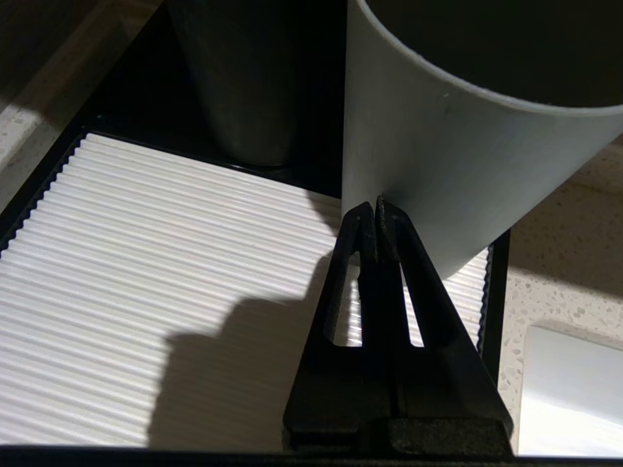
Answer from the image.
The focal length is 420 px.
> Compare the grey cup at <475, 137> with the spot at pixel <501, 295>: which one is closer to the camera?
The grey cup at <475, 137>
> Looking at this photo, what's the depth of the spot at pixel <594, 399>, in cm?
About 30.2 centimeters
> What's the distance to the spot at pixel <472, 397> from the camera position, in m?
About 0.072 meters
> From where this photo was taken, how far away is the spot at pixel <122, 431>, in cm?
About 14.4 centimeters
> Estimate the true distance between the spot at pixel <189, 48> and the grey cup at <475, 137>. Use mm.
About 111 millimeters
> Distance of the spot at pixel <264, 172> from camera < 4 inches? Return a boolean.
False
